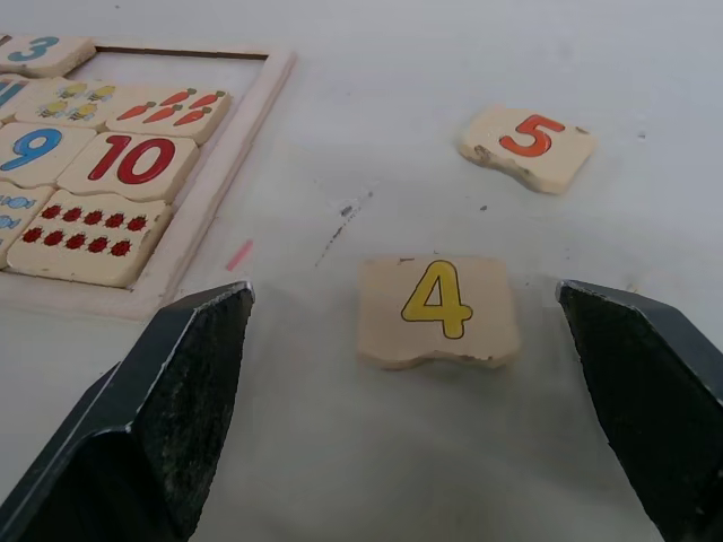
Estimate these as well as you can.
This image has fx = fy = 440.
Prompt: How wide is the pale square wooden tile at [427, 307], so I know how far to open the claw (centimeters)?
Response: 3.5 cm.

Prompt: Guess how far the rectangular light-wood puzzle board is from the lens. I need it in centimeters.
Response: 15.0 cm.

